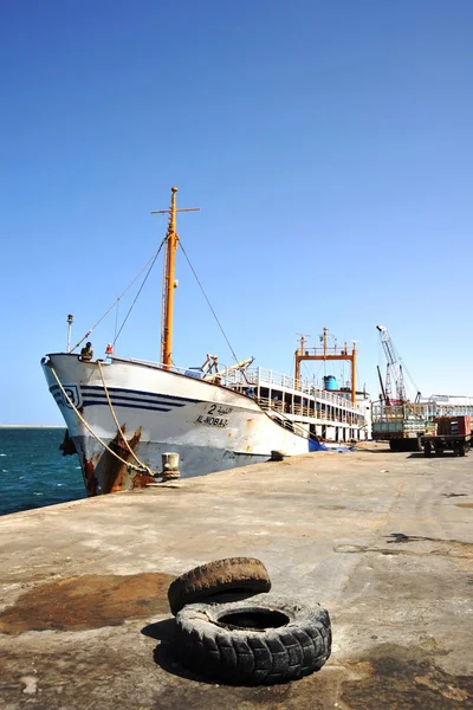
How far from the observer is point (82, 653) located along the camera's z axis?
3.24 meters

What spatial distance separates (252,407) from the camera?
67.9ft

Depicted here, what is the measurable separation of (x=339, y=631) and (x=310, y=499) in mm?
6546

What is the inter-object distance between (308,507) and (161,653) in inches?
245

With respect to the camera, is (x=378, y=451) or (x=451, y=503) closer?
(x=451, y=503)

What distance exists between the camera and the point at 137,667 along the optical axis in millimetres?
3090

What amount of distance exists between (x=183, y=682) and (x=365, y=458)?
68.2ft

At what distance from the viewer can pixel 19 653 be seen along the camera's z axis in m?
3.24

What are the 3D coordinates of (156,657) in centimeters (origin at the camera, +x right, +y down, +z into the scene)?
(-49, 185, 323)

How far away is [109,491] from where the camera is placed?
16906 mm

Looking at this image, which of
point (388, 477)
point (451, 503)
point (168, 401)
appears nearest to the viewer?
point (451, 503)

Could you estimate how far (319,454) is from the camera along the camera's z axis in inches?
992

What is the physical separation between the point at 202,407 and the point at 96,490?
4.39 m

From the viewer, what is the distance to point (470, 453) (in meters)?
26.0

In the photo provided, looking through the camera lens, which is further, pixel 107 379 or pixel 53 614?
pixel 107 379

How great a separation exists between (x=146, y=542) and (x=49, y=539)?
1249mm

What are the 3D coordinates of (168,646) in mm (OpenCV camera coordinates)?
(-439, 1880, 3402)

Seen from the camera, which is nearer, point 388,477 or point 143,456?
point 388,477

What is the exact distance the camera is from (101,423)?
54.9 ft

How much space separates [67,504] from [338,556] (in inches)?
221

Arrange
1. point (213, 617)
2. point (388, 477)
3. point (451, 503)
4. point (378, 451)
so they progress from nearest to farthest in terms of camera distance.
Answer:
1. point (213, 617)
2. point (451, 503)
3. point (388, 477)
4. point (378, 451)

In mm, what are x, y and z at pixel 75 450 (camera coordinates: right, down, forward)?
(-5799, 3420, 18953)

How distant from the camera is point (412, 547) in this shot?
616 centimetres
